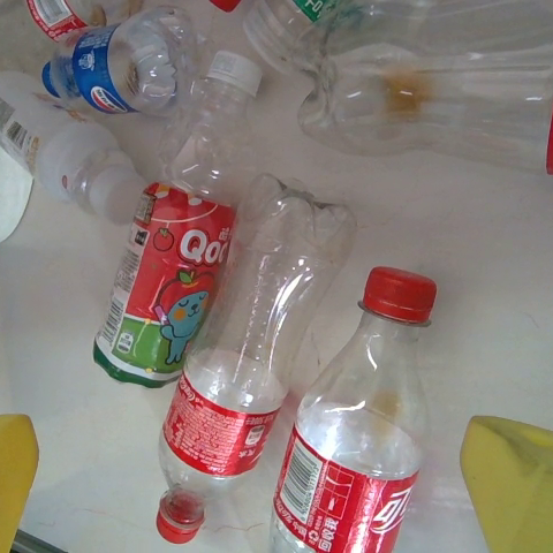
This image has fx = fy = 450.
With 12 o'clock as straight ahead, which is closer to the direction of the red cap located at x=398, y=294 for a viewer in front of the camera looking back at it: 3 o'clock or 9 o'clock?
9 o'clock
Turned upside down, would this picture show the milky red-capped plastic bottle located at x=354, y=449 on the gripper's left?
yes
Suppose the lens faces south horizontally: is the red cap located at x=398, y=294 more to the east or west of the image centre?
west
